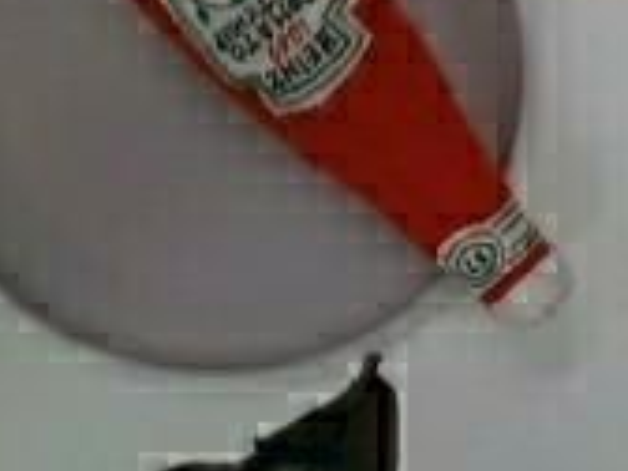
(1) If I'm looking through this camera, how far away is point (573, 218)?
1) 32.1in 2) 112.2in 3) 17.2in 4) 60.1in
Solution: 3) 17.2in
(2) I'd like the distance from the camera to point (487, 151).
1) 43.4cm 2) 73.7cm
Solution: 1) 43.4cm
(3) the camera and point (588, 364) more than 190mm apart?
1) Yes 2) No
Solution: 1) Yes
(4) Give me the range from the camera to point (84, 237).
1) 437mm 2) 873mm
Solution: 1) 437mm
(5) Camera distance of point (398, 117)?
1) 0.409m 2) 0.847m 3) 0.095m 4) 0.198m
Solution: 1) 0.409m
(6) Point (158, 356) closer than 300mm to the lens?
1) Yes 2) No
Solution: 2) No
